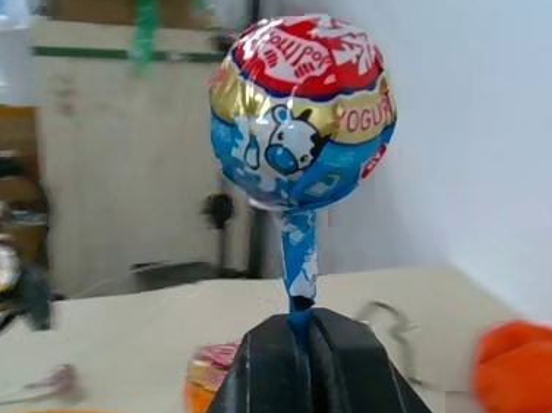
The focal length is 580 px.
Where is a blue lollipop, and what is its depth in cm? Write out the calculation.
Location: (303, 110)
Opposite edges: (210, 118), (356, 186)
Span in the image = sqrt((356 - 210)^2 + (186 - 118)^2) = 161 px
True span: about 2.8 cm
Distance = focal length * true span / span in the image = 580 * 2.8 / 161 = 10.1 cm
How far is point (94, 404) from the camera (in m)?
0.520
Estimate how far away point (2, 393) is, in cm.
52.0
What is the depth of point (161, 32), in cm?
97.5
